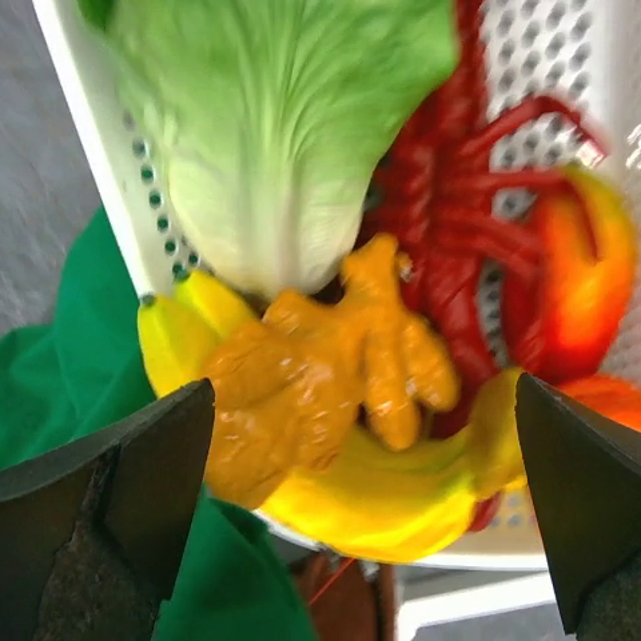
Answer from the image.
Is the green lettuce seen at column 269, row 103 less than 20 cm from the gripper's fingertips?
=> yes
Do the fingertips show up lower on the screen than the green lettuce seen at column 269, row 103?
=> yes
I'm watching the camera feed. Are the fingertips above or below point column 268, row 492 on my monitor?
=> above
